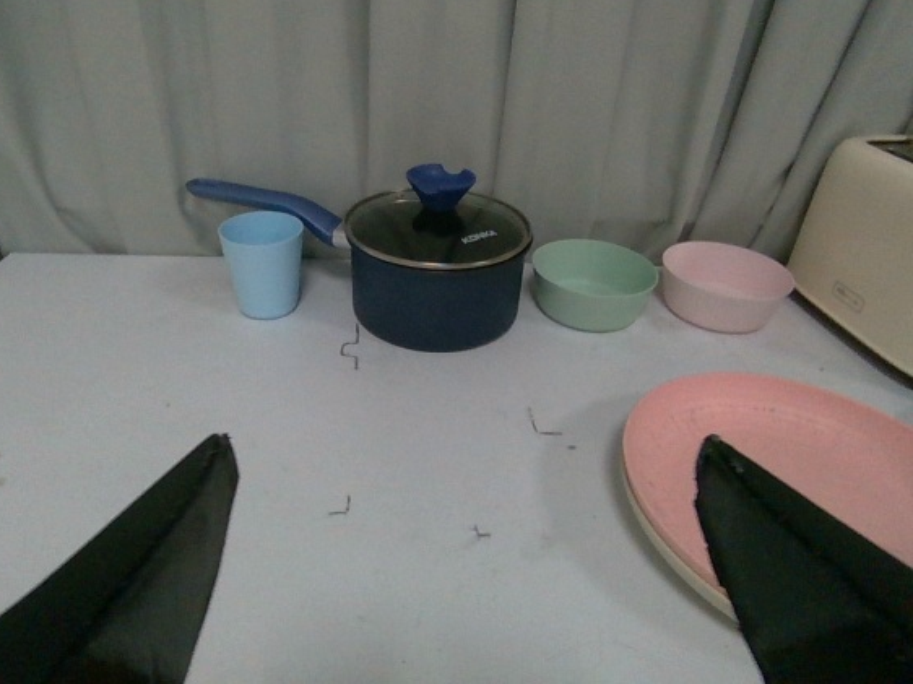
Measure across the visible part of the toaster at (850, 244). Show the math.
Real size ≈ 18.5 cm
Opposite edges: (850, 138), (850, 333)
Size in pixels = 333 − 138 = 195 px
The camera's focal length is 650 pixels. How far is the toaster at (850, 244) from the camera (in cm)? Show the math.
Distance = focal length × real size ÷ size in pixels = 650 × 18.5 ÷ 195 = 61.7 cm
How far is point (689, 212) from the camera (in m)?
0.687
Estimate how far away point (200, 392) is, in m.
0.529
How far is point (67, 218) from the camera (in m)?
0.698
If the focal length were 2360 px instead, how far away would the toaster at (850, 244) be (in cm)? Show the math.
Distance = focal length × real size ÷ size in pixels = 2360 × 18.5 ÷ 195 = 223.9 cm
